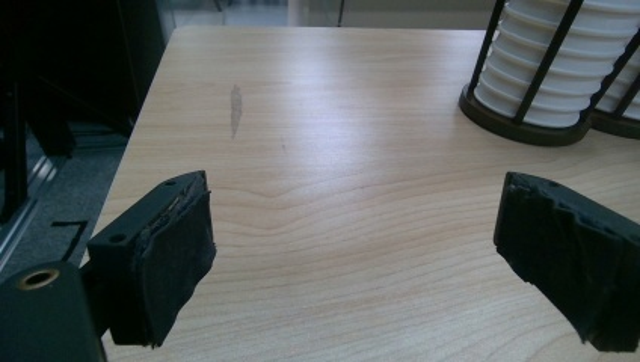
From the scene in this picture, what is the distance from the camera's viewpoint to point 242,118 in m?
0.27

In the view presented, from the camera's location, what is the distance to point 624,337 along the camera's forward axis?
0.206 ft

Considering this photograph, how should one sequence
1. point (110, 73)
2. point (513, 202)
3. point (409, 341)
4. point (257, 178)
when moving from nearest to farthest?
1. point (513, 202)
2. point (409, 341)
3. point (257, 178)
4. point (110, 73)

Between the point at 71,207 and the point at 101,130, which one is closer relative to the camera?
the point at 71,207

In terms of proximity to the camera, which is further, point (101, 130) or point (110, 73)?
point (101, 130)

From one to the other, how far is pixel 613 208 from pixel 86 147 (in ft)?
5.49

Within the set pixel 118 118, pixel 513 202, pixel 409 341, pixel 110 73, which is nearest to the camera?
pixel 513 202

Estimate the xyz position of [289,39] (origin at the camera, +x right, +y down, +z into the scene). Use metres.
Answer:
(-0.040, -0.183, 0.423)

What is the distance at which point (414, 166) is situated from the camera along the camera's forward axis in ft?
0.76

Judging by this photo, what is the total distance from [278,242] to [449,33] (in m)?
0.45

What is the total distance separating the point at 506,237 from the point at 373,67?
1.026ft

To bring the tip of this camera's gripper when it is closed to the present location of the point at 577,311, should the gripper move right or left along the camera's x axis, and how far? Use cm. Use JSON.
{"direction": "right", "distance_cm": 4.6}

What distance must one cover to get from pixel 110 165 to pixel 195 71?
1.21 meters

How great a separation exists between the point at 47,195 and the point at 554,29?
1.48 meters

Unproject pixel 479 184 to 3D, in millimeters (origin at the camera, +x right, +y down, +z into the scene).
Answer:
(108, 2, 221)

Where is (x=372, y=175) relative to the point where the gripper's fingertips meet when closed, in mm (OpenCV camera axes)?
(25, -11, 108)

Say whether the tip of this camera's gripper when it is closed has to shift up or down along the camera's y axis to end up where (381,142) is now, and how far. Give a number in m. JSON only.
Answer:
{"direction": "up", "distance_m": 0.037}

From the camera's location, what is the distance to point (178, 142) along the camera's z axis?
0.23 m

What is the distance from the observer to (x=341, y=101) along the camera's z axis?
0.30m

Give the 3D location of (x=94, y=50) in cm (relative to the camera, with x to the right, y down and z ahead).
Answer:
(-84.9, -49.2, 122.1)

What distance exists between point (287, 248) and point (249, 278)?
25 millimetres

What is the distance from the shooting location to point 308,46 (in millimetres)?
411

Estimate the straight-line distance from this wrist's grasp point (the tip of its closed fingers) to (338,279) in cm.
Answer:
6.2

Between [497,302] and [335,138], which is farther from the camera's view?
[335,138]

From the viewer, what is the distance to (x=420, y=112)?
0.966 feet

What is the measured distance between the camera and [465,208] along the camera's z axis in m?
0.20

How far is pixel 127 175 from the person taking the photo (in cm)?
20.5
